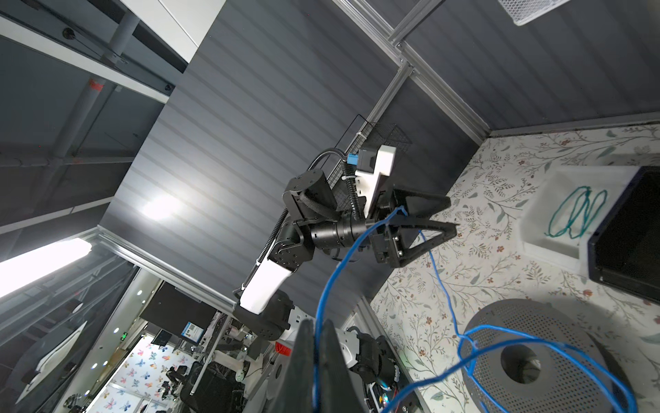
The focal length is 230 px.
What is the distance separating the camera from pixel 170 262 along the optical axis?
80.5 cm

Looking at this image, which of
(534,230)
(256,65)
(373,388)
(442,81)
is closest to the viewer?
(534,230)

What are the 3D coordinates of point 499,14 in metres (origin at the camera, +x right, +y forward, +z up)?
(0.398, 0.506, 0.384)

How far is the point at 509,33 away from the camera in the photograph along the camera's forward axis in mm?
525

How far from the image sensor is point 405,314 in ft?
2.321

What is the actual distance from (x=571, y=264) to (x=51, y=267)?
1175mm

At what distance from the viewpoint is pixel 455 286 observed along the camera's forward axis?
61.4 centimetres

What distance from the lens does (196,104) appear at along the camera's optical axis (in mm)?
726

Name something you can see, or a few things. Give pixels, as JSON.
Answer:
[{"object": "blue wire", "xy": [325, 289]}]

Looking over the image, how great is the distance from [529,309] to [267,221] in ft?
2.294

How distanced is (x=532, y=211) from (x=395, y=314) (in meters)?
0.457

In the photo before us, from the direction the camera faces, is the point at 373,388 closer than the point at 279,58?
Yes

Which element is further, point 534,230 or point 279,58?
point 279,58

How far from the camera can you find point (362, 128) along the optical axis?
792 mm

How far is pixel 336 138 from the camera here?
80.5 cm

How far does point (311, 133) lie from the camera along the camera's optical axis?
791mm

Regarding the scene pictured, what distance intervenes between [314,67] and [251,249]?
621 mm

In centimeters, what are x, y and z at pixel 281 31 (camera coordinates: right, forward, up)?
(-11.4, 72.6, 49.8)
